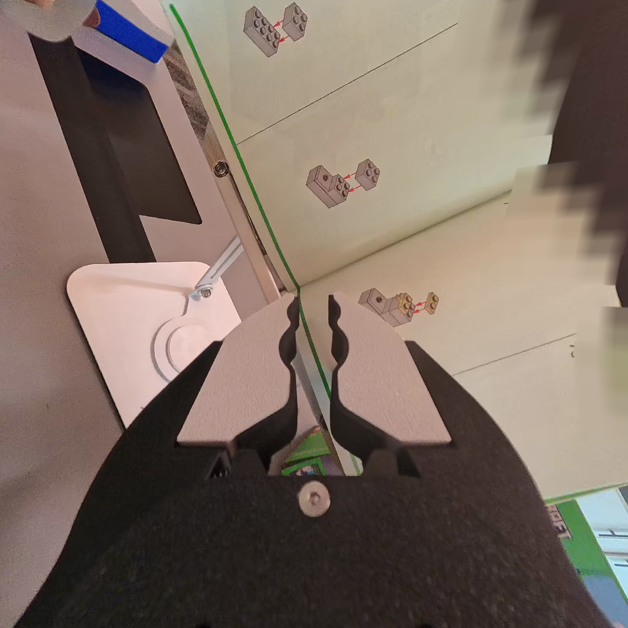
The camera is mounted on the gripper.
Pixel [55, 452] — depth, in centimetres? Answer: It's 19.0 cm away.
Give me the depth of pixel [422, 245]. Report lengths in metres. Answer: It's roughly 0.170 m from the lens.
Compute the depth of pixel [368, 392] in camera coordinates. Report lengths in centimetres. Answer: I'd estimate 7.5 cm.
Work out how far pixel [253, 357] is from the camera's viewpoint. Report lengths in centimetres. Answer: About 8.8 cm from the camera.
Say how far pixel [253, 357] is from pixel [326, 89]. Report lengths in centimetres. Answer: ~16.7 cm
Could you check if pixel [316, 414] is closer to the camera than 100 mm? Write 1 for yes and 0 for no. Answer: 0
